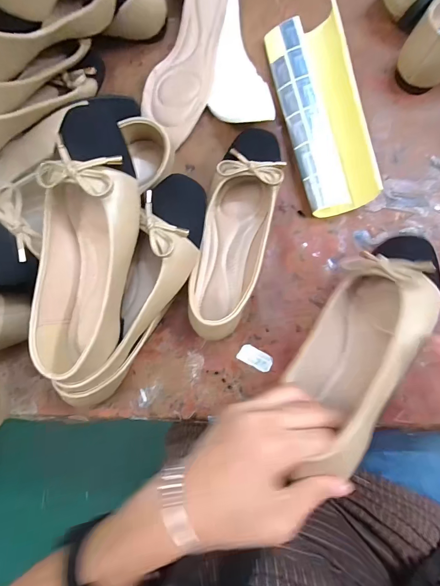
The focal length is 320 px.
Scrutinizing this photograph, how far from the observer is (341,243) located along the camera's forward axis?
37.6 cm

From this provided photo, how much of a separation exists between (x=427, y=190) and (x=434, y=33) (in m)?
0.16

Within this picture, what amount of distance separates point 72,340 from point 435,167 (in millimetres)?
453

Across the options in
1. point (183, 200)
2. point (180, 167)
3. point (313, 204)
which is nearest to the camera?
point (183, 200)

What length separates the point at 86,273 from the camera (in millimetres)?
320

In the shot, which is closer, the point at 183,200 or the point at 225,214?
the point at 183,200

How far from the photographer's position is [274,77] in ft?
1.30

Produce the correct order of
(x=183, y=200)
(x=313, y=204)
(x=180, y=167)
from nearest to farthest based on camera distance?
(x=183, y=200)
(x=313, y=204)
(x=180, y=167)

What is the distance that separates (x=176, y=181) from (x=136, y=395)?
24.7 cm

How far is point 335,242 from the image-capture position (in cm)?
37.7

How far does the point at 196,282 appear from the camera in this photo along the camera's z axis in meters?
0.37

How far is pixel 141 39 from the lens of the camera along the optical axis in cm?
42.1

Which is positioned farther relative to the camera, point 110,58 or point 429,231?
point 110,58

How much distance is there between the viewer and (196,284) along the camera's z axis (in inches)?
14.55

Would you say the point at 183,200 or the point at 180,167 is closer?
the point at 183,200

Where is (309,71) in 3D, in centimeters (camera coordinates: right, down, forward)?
(10.8, -26.7, 38.5)

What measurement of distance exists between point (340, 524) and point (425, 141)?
458mm

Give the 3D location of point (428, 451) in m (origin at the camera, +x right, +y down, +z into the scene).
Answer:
(0.269, 0.205, 0.413)

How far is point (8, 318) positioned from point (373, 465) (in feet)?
1.60

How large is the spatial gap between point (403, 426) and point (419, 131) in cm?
34.6

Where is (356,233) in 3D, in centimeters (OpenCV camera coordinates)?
(16.2, -7.0, 37.9)

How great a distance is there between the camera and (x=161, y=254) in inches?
11.90

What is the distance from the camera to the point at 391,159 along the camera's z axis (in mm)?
385
